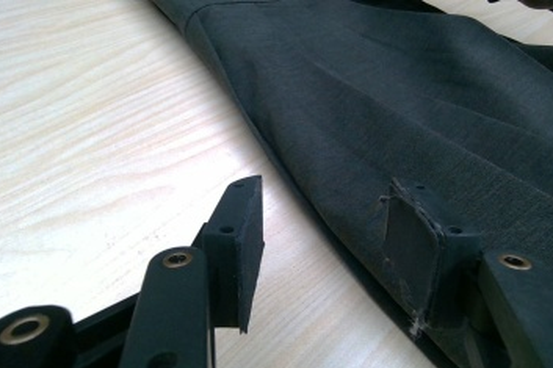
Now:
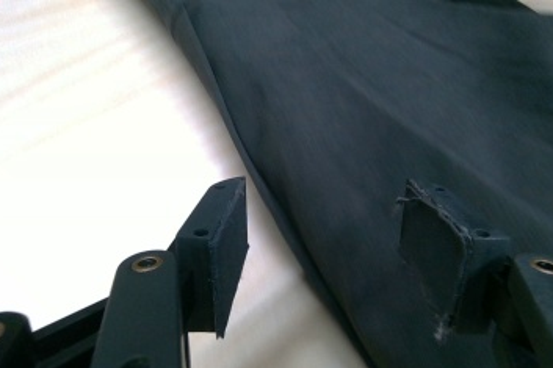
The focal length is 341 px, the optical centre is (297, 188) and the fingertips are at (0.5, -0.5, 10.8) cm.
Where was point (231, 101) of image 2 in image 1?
[233, 77]
